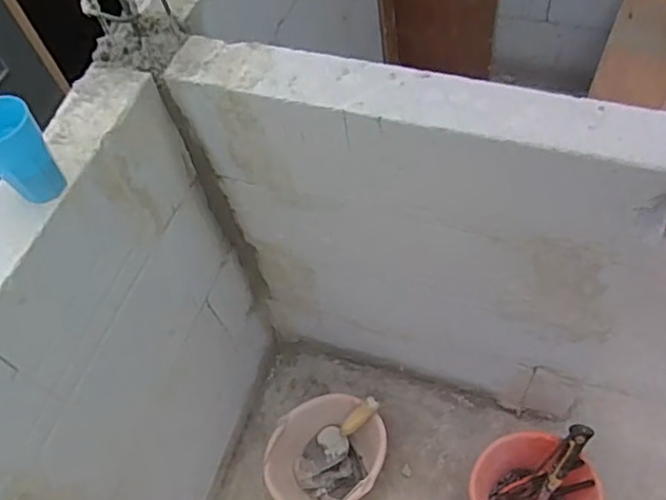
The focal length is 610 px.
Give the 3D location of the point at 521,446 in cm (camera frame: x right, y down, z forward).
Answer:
(38.7, 40.5, 119.4)

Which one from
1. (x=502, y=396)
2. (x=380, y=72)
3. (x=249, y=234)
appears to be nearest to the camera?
(x=380, y=72)

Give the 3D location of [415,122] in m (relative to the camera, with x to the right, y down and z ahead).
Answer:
(0.107, -0.160, 0.784)

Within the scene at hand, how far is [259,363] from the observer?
4.712 ft

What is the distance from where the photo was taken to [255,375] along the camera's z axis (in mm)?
1419

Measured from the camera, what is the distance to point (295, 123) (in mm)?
880

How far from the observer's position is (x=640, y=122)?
74.1cm

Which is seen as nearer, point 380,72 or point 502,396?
point 380,72

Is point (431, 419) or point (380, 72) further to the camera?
point (431, 419)

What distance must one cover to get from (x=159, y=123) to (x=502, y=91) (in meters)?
0.495

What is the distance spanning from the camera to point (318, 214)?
1080 mm

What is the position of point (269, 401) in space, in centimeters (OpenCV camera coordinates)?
(-15.4, 37.3, 149.2)

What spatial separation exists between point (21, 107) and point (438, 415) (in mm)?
1052

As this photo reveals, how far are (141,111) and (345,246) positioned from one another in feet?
1.354

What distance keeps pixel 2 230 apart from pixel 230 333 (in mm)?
580

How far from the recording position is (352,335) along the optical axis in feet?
4.570

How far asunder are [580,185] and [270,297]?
791mm

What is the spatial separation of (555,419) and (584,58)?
119.4cm

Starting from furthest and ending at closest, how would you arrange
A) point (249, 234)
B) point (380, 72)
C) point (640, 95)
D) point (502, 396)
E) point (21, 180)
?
point (640, 95) → point (502, 396) → point (249, 234) → point (380, 72) → point (21, 180)

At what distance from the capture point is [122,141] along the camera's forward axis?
870mm

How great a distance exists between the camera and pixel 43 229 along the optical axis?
0.768 m

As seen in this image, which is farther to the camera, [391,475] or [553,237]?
[391,475]

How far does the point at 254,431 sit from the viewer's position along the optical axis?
4.777ft
